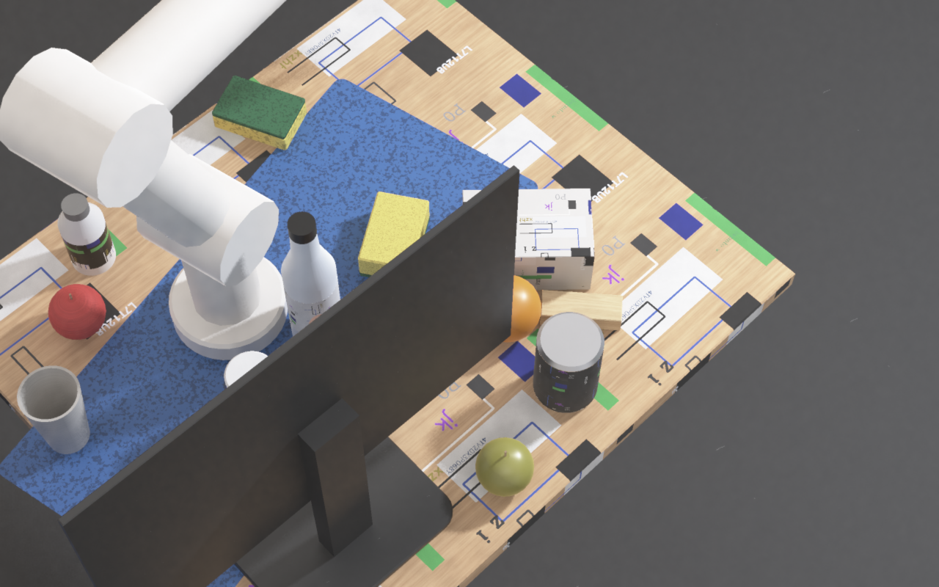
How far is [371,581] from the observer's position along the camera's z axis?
1.744m

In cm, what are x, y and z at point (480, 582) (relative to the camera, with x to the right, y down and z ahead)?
(1.7, 46.8, 264.9)

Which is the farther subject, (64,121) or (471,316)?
(471,316)

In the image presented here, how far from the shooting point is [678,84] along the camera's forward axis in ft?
10.355

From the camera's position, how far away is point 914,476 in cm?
274.7

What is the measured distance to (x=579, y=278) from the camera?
1.914m

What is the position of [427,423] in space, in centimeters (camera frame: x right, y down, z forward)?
(-4.8, 14.7, 184.9)

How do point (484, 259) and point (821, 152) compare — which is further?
point (821, 152)

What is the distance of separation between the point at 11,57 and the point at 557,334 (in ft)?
5.851

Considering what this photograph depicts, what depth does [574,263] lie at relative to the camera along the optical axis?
6.180 feet

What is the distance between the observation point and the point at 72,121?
139.5cm

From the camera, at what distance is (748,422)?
279.6cm

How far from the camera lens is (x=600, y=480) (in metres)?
2.740

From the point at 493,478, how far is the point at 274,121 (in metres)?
0.553

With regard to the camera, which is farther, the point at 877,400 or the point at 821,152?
the point at 821,152

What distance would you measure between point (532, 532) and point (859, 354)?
66.7cm

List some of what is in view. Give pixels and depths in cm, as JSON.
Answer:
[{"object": "sponge", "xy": [391, 230], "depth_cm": 193.1}, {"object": "bottle", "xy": [307, 273], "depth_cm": 175.5}]

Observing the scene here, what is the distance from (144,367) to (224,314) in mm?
119
